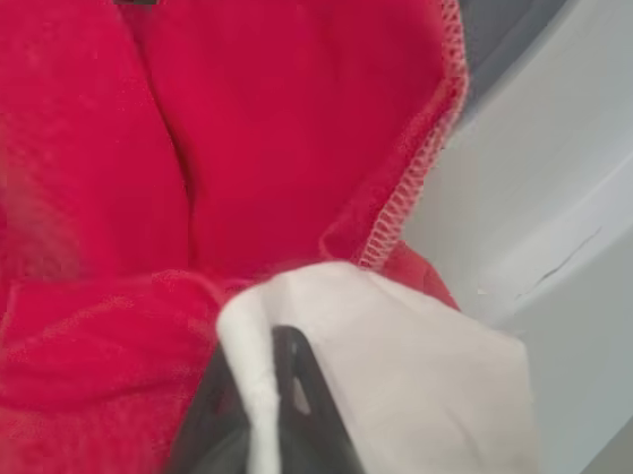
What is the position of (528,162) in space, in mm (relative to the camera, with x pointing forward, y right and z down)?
(203, 73, -26)

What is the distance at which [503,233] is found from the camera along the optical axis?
0.217 meters

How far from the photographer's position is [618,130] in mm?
201

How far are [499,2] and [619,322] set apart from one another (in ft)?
0.517

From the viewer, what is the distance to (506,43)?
6.78 inches

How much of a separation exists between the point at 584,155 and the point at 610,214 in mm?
25

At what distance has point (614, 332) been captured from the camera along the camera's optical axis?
0.254m

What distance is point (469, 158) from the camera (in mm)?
197

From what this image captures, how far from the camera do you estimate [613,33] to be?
0.592 ft

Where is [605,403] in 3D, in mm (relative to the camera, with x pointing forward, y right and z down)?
(295, 147, 86)

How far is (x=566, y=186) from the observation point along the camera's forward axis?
8.23 inches

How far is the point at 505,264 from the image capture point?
22.1cm

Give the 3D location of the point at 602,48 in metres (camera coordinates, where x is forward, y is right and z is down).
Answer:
(0.183, 0.089, -0.059)

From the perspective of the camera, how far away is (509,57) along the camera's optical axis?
0.578ft
